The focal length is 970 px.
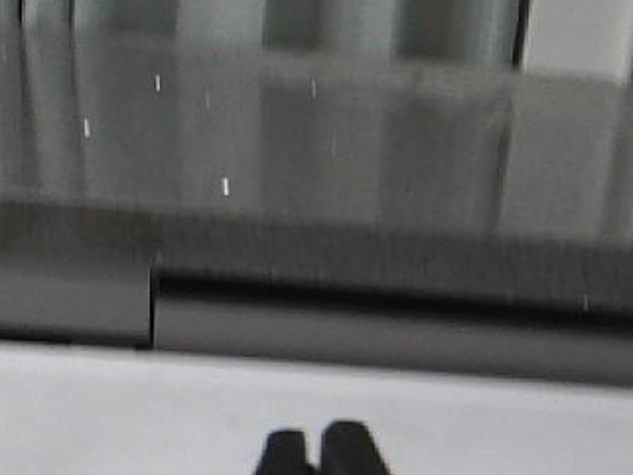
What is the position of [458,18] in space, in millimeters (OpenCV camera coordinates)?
(172, -265, 1175)

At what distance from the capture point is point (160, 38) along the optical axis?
46.18 inches

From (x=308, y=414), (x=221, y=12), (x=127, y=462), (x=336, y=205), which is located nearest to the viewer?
(x=127, y=462)

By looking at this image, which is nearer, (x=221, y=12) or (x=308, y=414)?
(x=308, y=414)

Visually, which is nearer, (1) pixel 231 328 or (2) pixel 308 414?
(2) pixel 308 414

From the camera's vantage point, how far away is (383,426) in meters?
0.548

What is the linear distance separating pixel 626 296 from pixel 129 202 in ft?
0.994

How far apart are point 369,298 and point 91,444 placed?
0.199 m

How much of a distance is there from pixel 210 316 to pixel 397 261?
12.5cm

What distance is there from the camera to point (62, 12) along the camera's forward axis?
114.7cm

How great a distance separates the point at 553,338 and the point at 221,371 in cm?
20.8

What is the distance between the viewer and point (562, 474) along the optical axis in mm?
518

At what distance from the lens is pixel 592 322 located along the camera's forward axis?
24.38 inches

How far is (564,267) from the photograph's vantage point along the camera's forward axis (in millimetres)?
581

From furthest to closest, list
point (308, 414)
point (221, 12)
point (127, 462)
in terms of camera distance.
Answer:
point (221, 12) → point (308, 414) → point (127, 462)

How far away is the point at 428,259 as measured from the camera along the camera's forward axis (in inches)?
22.84

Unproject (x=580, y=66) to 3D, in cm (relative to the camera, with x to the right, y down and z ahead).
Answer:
(31.4, -20.4, 115.9)

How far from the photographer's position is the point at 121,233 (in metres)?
0.575

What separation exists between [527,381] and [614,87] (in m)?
0.589

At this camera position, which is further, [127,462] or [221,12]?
[221,12]

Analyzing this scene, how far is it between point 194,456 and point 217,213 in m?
0.145

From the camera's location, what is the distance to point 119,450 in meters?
0.504

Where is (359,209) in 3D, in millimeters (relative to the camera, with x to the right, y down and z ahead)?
(27, -17, 601)
